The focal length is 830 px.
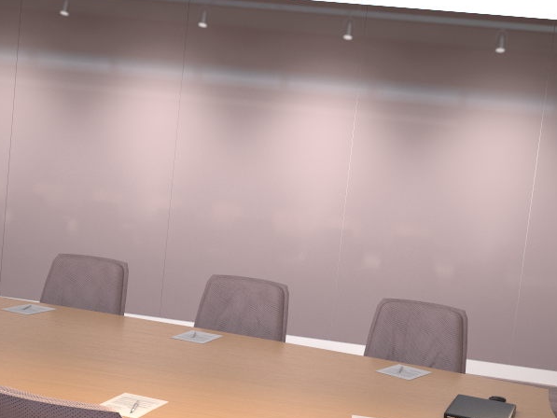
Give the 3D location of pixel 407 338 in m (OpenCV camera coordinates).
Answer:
(0.68, 0.68, 4.34)

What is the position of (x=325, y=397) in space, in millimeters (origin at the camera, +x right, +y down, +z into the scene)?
(176, 708, 3087)

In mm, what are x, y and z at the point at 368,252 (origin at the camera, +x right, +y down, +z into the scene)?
(778, 378, 7171)

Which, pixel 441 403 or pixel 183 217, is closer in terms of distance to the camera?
pixel 441 403

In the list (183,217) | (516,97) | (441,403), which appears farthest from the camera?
(183,217)

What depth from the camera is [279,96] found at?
7247 millimetres

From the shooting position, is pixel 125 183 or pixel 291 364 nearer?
pixel 291 364

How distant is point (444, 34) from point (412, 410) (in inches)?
183

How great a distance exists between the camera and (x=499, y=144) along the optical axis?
697 centimetres

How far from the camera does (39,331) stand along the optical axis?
12.1 ft

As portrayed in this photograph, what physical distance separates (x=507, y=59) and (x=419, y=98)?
2.57 ft

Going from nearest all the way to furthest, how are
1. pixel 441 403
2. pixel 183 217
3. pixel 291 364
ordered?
pixel 441 403, pixel 291 364, pixel 183 217

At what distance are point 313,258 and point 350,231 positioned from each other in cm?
41

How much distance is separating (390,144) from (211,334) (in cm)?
357

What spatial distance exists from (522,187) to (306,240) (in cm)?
189

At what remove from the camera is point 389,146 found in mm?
7116

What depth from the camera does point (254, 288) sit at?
457 cm

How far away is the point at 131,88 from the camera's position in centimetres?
745

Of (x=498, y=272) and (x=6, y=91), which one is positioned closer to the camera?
(x=498, y=272)

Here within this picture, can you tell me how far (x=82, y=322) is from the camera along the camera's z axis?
3.97 metres

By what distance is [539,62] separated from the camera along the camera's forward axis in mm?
6902

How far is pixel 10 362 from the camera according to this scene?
311 cm

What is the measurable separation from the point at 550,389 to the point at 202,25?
14.1ft
